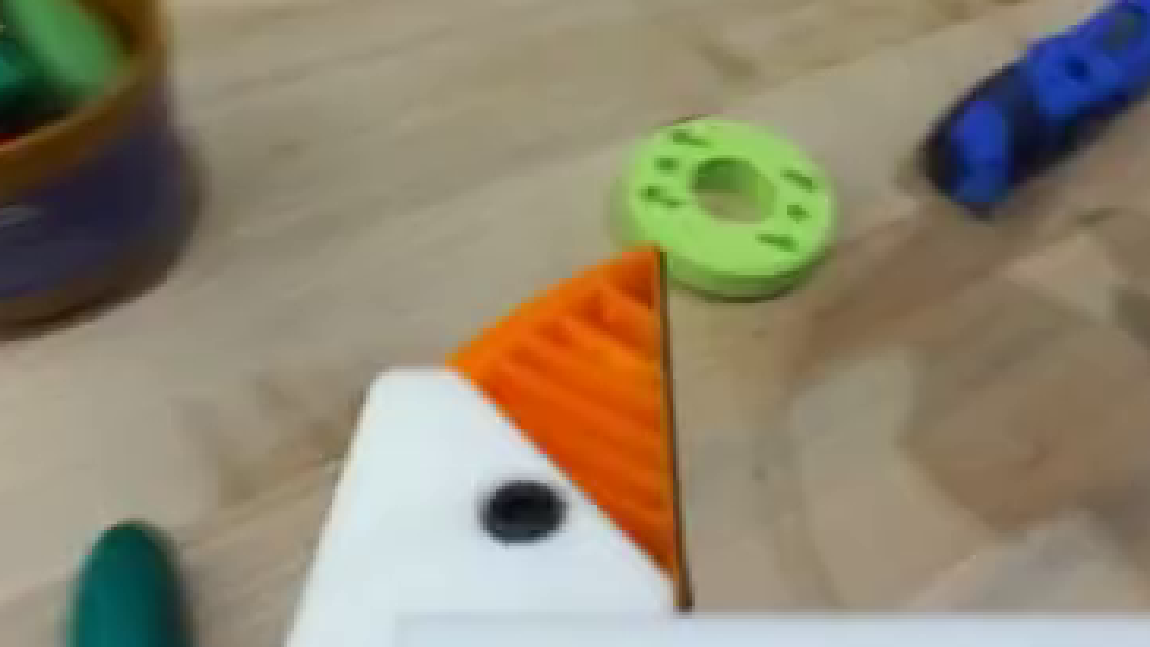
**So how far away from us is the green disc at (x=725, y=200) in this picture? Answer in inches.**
19.6 in

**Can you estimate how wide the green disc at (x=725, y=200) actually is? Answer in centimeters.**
8.8 cm

